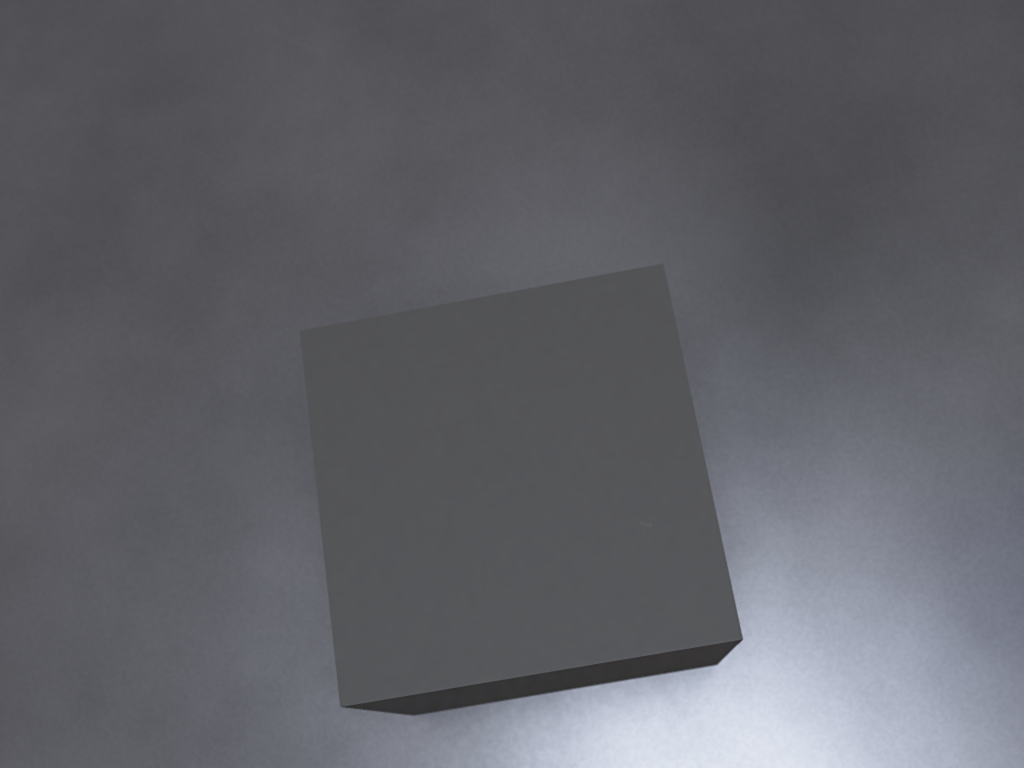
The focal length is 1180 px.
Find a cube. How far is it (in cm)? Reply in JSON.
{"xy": [514, 497], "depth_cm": 18.4}
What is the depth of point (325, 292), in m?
0.264
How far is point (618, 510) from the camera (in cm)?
18.2
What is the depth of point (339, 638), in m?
0.180
